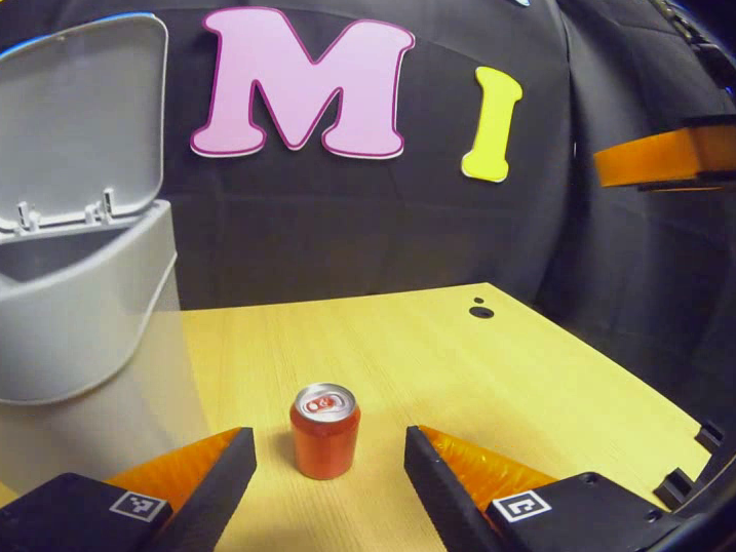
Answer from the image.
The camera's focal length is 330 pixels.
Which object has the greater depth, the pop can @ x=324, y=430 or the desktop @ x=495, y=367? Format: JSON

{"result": "desktop"}

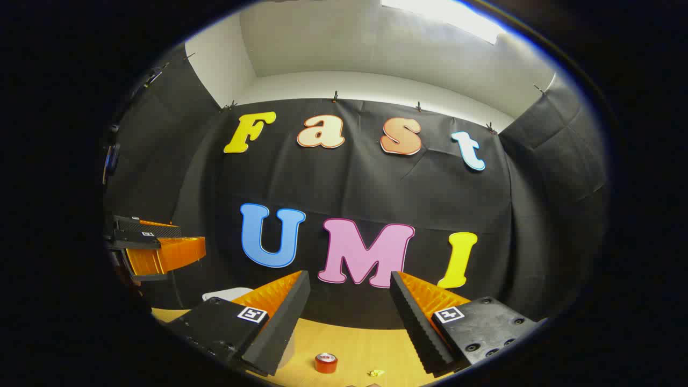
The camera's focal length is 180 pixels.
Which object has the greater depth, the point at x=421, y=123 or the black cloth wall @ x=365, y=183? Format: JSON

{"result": "point at x=421, y=123"}

